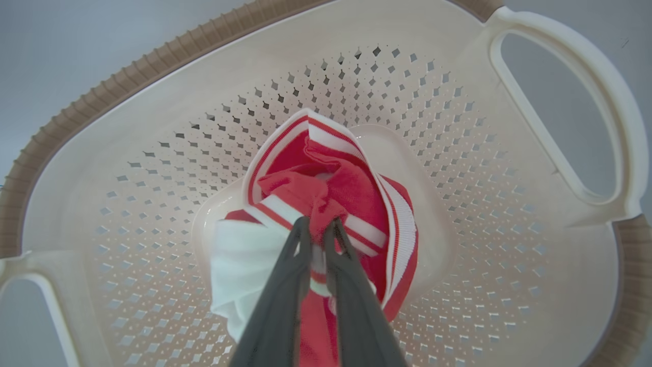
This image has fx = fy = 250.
Q: i need the depth for the point at (230,194)
In cm, please. Number only.
A: 22.1
Q: Between the point at (587,245) and the point at (84,199), how far is it? In cm, please. Number only.
A: 25.9
Q: What is the distance between the camera and the point at (546,71)? In cm, please. Number only.
A: 24.4
Q: Say the depth of the point at (84,199). In cm, please. Number only.
A: 13.5
Q: How far apart, point to point, are the point at (146,313) and the point at (350,21)? In cm, please. Number only.
A: 21.6
Q: Quick one: the point at (587,245) or the point at (187,146), which is farther out from the camera?
A: point at (187,146)
Q: What's the camera depth reading for the point at (146,313)? In cm, please. Number only.
A: 15.3
